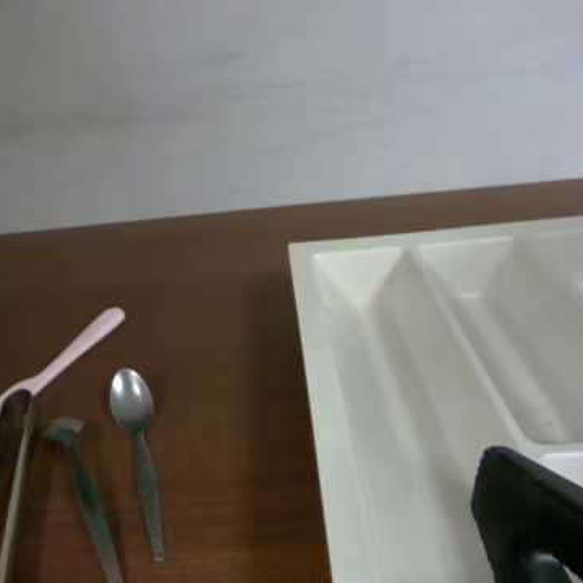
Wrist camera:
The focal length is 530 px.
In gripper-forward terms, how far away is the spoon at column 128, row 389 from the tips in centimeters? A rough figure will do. 20
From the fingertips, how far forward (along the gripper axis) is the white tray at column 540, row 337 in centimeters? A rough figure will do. 24
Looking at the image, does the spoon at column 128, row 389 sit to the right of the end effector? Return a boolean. False
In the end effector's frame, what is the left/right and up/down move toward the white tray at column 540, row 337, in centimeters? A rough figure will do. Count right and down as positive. (+21, +11)
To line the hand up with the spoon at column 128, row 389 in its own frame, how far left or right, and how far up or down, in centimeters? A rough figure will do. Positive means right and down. (-6, +13)
